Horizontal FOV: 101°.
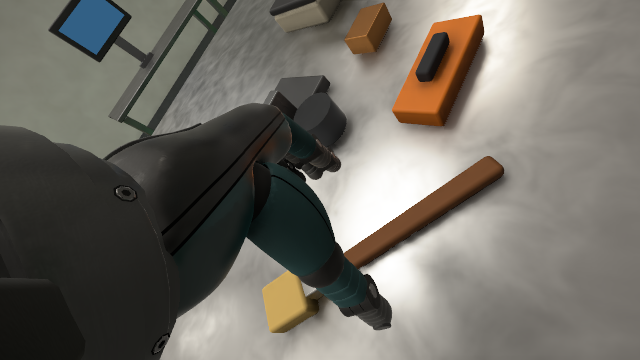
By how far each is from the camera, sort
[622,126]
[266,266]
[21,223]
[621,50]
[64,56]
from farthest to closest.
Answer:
[64,56]
[266,266]
[621,50]
[622,126]
[21,223]

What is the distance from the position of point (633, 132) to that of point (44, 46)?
4868 mm

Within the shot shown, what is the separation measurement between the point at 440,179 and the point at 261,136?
0.790 ft

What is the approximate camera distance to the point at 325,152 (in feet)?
0.614

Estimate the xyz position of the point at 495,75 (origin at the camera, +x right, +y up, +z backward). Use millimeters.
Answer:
(199, 118, -300)

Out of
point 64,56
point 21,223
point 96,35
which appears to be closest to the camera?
point 21,223

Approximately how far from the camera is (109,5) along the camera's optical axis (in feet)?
7.531

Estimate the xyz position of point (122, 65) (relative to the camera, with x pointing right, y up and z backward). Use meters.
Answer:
(-2.757, 1.598, -3.694)

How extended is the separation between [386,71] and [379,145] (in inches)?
5.24

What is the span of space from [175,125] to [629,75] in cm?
102.3

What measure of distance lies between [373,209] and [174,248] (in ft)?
0.923

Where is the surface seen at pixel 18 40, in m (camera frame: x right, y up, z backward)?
(-3.440, 1.592, -3.019)

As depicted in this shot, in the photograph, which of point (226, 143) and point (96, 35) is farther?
point (96, 35)

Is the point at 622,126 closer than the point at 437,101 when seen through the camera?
Yes

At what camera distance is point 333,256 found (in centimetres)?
10.9

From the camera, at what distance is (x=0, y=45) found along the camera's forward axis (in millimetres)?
2941

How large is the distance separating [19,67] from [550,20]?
479.3 cm

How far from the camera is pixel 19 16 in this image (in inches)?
117.54

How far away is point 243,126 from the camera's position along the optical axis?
0.097 metres

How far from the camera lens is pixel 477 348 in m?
0.212

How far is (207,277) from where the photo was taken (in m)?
0.066

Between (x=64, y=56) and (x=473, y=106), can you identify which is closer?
(x=473, y=106)

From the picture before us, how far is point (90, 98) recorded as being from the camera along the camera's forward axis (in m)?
3.546
